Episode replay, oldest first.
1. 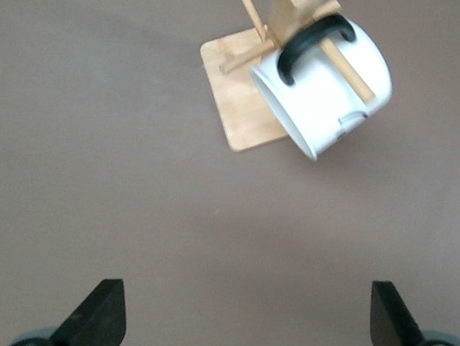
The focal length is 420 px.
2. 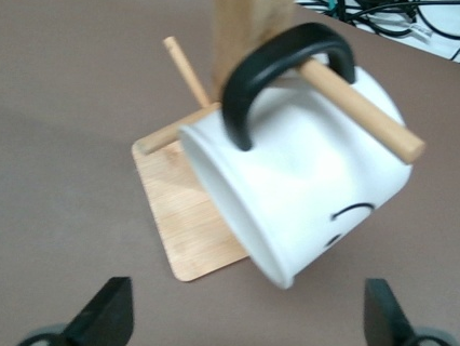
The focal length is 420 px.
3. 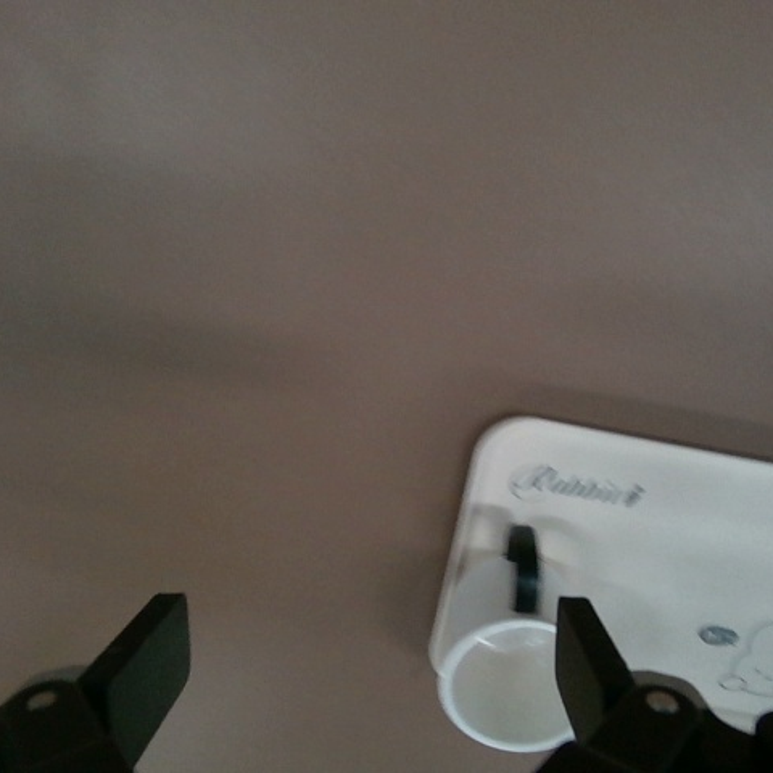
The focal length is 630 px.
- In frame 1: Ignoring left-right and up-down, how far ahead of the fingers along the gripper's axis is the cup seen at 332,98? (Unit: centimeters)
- 16.9 centimetres forward.
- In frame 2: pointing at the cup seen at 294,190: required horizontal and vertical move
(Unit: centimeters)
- About 1.9 centimetres to the right and 4.0 centimetres up.
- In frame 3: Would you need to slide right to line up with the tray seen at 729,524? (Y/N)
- Y
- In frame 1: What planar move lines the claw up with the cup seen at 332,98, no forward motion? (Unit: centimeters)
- It needs 5.5 centimetres to the right and 8.4 centimetres up.
